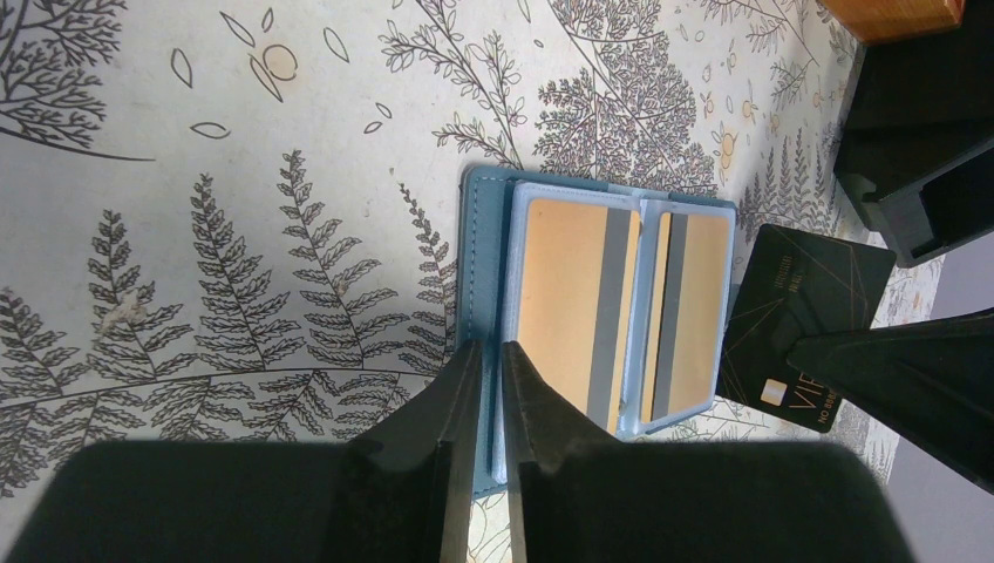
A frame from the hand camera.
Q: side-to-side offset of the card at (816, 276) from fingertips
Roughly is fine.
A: right by 14 cm
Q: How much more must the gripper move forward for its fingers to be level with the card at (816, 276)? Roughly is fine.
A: 6 cm
